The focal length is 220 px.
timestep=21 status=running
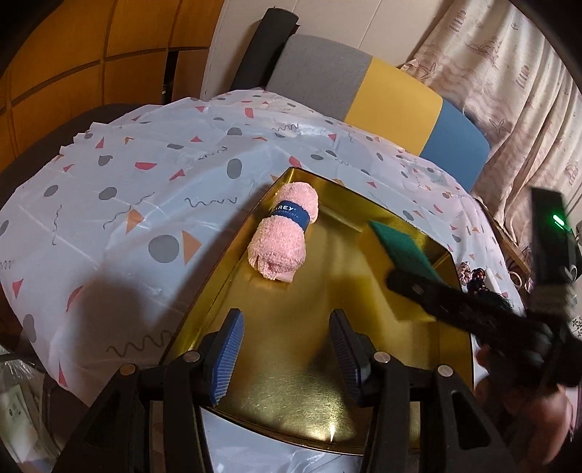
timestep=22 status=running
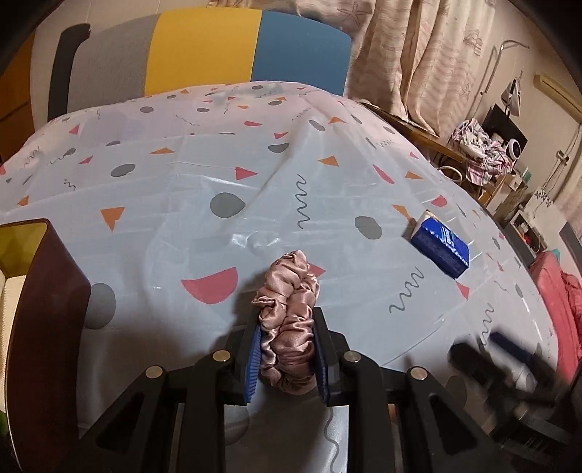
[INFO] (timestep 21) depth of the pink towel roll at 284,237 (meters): 0.206
